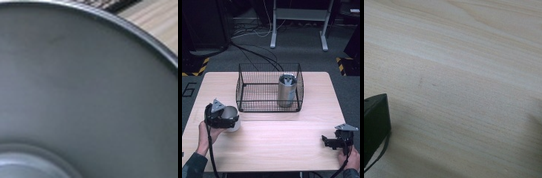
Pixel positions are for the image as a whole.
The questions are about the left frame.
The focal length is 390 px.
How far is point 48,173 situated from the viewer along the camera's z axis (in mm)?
107

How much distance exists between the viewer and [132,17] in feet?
0.94

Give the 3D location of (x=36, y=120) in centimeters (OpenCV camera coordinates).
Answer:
(-1.4, 0.8, 10.2)

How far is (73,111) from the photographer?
10.0 cm

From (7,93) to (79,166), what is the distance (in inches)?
1.07

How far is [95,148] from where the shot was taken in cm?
10.2

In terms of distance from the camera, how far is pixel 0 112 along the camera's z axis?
0.326 feet

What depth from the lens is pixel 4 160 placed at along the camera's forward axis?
10.5cm

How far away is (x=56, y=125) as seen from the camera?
10.3 centimetres

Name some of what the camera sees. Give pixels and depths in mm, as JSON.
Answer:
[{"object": "steel cup", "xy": [34, 152], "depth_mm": 106}]

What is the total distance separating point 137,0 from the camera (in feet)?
0.97

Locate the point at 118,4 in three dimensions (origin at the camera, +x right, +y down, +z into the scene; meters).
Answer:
(0.020, -0.060, 0.284)

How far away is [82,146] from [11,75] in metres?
0.03
